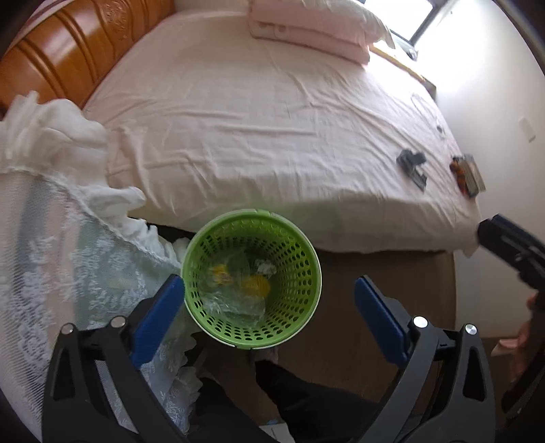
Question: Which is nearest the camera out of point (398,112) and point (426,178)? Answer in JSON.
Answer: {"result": "point (426,178)"}

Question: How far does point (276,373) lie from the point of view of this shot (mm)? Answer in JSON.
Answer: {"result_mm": 577}

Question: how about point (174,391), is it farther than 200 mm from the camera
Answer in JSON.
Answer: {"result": true}

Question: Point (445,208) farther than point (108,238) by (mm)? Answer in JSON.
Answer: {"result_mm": 416}

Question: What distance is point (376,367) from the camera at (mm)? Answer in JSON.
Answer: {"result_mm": 851}

